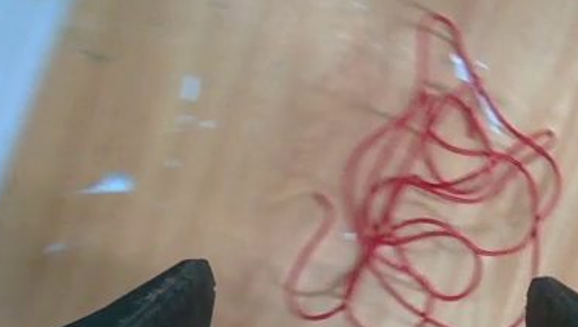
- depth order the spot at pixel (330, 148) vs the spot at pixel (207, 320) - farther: The spot at pixel (330, 148).
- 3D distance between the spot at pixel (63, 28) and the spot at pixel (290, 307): 12.4 centimeters.
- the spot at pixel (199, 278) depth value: 14.3 centimeters.
